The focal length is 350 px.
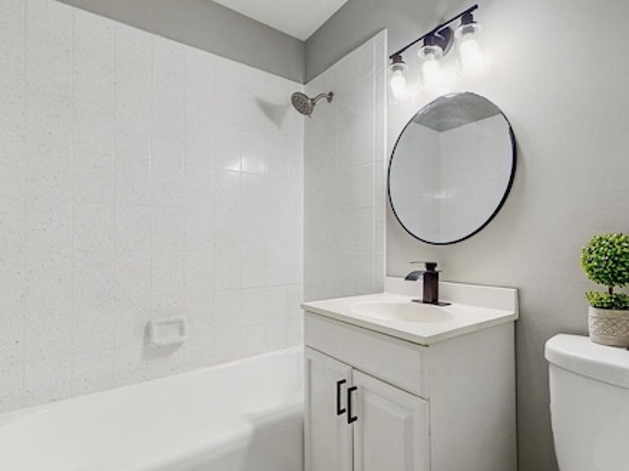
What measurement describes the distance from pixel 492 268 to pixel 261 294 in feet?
4.48

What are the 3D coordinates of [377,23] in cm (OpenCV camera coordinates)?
(33, -107, 177)

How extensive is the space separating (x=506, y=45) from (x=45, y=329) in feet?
7.12

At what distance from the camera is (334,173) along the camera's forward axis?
2.05 meters

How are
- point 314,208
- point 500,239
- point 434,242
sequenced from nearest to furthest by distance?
point 500,239
point 434,242
point 314,208

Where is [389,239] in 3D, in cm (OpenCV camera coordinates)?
(38, 2, 170)

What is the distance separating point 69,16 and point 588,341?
7.68ft

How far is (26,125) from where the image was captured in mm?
1598

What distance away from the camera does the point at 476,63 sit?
4.13 feet

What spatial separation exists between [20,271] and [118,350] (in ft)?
1.70

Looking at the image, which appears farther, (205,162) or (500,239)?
(205,162)

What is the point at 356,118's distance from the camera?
1.90 m

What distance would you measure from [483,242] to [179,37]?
6.05ft

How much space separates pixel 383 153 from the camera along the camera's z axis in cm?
172

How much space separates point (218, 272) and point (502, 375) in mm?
1508

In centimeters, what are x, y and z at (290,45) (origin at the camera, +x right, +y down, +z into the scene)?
(-14, -123, 233)

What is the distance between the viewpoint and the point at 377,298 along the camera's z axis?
1.56m

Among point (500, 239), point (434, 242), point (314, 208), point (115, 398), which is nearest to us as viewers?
point (500, 239)

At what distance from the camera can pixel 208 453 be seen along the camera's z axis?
126cm

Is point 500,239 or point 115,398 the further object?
point 115,398

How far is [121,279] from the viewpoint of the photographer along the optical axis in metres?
1.77

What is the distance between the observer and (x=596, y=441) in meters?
0.75

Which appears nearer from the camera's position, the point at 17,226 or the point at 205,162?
the point at 17,226
